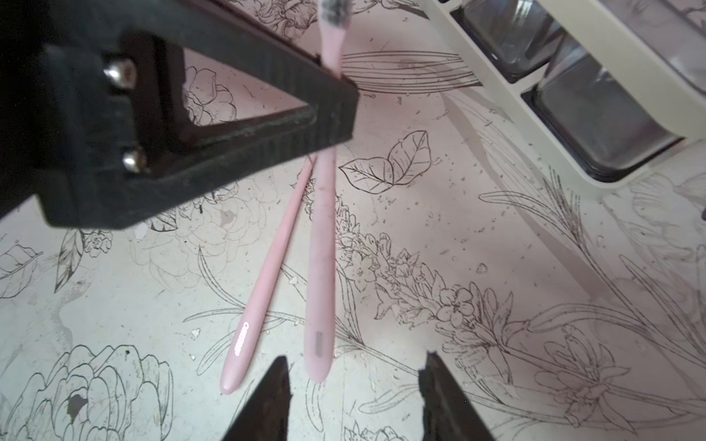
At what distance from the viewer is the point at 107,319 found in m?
0.244

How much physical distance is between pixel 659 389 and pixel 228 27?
24.9 cm

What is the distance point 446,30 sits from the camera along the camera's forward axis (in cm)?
23.2

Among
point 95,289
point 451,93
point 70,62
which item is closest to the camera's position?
point 70,62

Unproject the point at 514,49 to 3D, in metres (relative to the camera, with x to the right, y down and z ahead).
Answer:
(0.103, -0.102, 0.200)

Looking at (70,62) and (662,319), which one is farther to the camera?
(662,319)

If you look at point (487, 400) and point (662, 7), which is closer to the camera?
point (662, 7)

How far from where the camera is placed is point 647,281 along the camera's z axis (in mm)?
186

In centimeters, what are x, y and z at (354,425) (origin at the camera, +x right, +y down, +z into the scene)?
(0.1, 11.0, 20.0)

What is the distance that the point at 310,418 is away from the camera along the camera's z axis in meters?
0.205

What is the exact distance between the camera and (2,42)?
64 millimetres

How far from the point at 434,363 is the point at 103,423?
0.809 feet

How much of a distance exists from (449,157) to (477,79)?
6.0cm

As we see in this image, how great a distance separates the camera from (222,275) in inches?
9.21

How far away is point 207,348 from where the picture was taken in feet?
0.740

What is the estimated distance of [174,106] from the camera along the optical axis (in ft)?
0.321

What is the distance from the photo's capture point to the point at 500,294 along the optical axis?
19.8 cm

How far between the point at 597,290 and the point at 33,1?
252mm

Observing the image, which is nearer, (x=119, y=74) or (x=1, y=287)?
(x=119, y=74)

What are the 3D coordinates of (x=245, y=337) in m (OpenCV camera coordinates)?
(-0.068, 0.068, 0.214)

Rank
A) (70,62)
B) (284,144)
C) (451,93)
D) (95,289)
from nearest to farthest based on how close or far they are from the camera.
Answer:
(70,62) → (284,144) → (451,93) → (95,289)

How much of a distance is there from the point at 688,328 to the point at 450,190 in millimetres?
141

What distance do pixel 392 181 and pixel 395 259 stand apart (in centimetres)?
5.0
